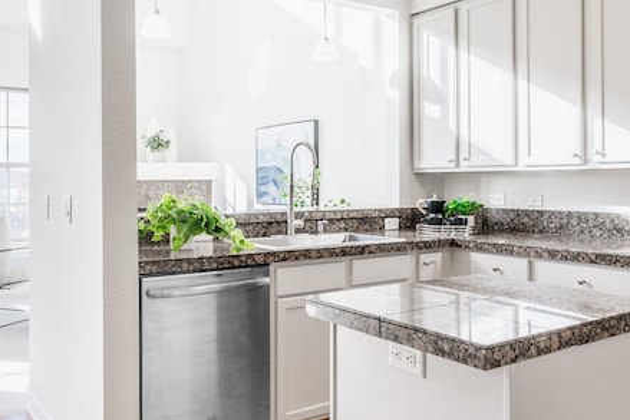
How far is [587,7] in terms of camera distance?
10.0 feet

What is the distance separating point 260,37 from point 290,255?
13.6 ft

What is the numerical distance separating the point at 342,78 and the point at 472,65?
5.19ft

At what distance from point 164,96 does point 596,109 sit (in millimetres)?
6355

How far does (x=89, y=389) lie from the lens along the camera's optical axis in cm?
228

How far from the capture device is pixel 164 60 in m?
8.23

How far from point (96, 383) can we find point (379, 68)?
3198mm

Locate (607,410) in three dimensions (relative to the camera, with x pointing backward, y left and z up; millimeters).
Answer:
(-1378, -651, -446)

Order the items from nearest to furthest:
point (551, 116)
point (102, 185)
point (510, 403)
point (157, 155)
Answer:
point (510, 403) → point (102, 185) → point (551, 116) → point (157, 155)

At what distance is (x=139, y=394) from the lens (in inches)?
90.8

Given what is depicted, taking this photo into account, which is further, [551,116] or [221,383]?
[551,116]

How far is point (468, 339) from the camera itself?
1.18 m

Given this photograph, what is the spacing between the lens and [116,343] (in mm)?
2185

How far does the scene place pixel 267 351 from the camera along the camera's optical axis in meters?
2.66

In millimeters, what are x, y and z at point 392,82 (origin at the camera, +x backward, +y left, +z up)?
(-3987, -511, 848)

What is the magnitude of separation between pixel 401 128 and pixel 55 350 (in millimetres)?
2449

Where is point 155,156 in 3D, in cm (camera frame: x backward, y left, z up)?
(-762, 204, 68)

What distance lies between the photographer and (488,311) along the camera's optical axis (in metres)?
1.42

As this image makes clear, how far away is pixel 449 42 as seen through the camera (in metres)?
3.73

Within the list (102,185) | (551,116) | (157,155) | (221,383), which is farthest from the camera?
(157,155)

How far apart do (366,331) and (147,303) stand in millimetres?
1177

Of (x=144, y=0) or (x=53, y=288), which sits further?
(x=144, y=0)

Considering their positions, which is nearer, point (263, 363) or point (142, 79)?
point (263, 363)
